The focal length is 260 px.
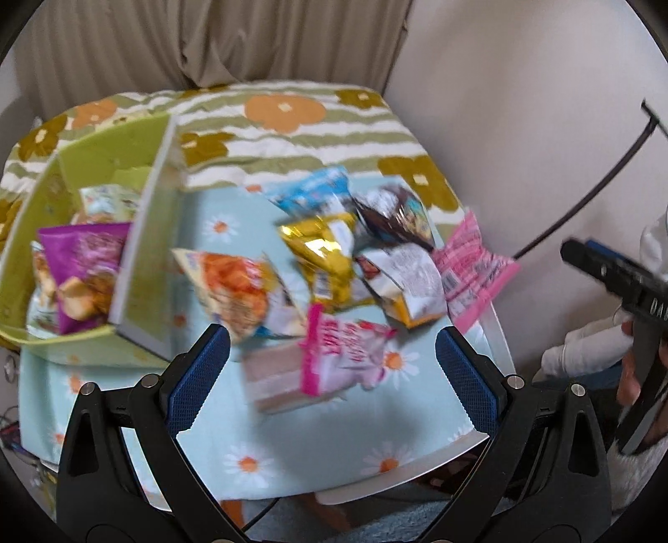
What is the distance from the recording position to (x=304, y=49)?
3.159ft

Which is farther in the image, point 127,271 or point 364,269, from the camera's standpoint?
point 364,269

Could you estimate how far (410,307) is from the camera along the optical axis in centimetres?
23.4

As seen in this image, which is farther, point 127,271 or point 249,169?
point 249,169

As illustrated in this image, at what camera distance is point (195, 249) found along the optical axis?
0.30 meters

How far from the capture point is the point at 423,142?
1.00 metres

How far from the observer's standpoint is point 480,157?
0.73 meters

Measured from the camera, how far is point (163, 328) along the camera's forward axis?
20.8 centimetres

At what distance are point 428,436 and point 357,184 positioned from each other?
0.38 m

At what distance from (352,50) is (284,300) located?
1332mm

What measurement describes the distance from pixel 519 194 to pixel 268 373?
78.6 centimetres

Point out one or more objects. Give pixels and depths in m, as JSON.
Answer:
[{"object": "daisy cloth", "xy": [309, 443], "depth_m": 0.206}, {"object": "green box", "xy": [142, 267], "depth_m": 0.178}]

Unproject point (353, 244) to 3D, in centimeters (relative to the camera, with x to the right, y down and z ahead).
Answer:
(2.2, -1.2, 27.1)

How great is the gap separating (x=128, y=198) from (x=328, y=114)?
29.79 inches

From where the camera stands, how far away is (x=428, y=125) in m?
0.94

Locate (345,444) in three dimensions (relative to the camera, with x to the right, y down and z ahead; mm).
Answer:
(13, 191, 209)

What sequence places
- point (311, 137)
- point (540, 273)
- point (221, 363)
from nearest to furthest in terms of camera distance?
point (221, 363) → point (540, 273) → point (311, 137)

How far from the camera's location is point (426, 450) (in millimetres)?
211
